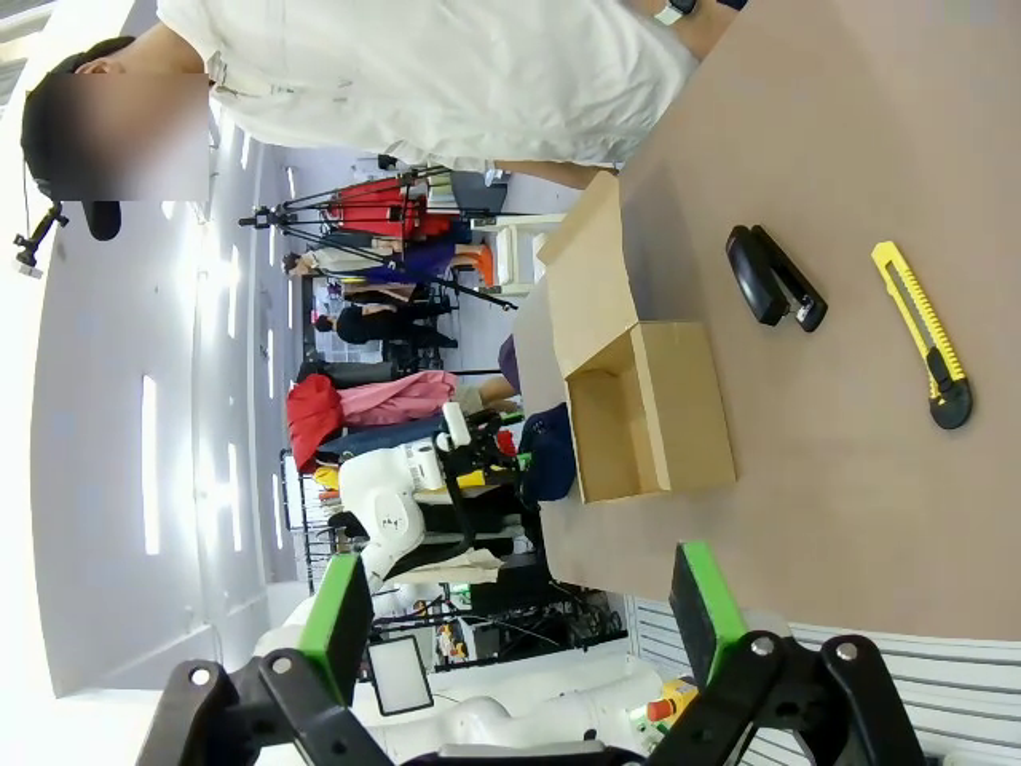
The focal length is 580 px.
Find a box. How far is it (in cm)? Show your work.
Position in the image: (629, 414)
Edge pixels: (600, 174), (659, 491)
Size in the image = √((659 − 600)² + (491 − 174)²) = 322 px
Actual size ≈ 41.5 cm
Distance = focal length × actual size ÷ size in the image = 580 × 41.5 ÷ 322 = 74.8 cm
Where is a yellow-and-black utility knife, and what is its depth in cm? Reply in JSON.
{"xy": [951, 402], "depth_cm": 31.0}
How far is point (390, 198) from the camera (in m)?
4.248
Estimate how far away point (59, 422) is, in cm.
196.3
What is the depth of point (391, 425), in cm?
230.4
